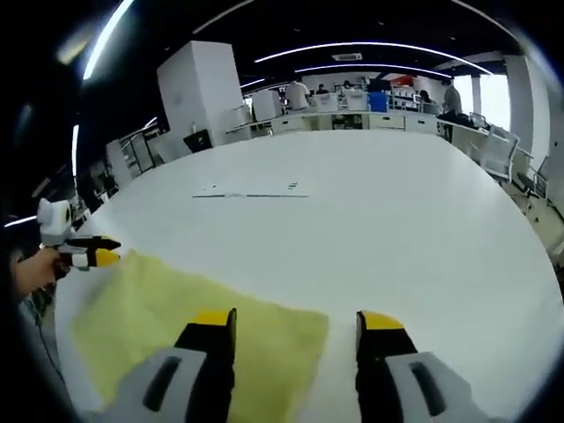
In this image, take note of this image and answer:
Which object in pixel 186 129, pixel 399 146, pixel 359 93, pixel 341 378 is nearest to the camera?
pixel 341 378

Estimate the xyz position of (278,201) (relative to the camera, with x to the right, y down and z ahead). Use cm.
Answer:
(-2.0, -3.6, 29.4)

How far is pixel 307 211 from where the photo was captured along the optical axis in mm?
255

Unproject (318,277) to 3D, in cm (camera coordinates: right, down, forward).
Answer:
(2.5, 4.9, 16.5)

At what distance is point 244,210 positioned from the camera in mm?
294

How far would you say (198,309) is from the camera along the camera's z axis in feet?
0.486

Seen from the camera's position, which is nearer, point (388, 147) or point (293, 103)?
point (388, 147)

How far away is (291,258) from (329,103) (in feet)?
7.086

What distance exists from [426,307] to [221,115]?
3.155 metres

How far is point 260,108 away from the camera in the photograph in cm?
201.2

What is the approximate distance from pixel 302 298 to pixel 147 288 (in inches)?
7.81

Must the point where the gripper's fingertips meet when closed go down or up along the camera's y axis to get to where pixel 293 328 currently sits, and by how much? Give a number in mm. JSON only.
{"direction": "down", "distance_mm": 23}

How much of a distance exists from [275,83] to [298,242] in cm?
693.6

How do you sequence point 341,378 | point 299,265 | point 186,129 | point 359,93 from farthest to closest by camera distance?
point 186,129 > point 359,93 > point 299,265 > point 341,378

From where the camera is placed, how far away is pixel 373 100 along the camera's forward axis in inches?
64.71

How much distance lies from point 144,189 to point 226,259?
0.817 m

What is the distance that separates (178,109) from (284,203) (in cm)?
322.7

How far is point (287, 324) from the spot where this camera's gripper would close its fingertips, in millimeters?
26

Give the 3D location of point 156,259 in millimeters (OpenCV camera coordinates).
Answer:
(-205, 54, 222)

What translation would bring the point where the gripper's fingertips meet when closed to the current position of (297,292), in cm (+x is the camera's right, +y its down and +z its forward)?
(-0.6, 0.5, 2.9)

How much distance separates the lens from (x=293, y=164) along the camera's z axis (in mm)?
429

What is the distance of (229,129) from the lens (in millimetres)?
2333

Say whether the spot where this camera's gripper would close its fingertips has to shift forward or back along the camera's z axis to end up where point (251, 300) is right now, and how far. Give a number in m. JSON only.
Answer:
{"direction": "forward", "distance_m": 0.026}

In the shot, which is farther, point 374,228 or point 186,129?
point 186,129

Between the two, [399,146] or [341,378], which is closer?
[341,378]

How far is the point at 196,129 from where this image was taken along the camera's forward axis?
2.312 m

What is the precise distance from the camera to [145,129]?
4135 millimetres
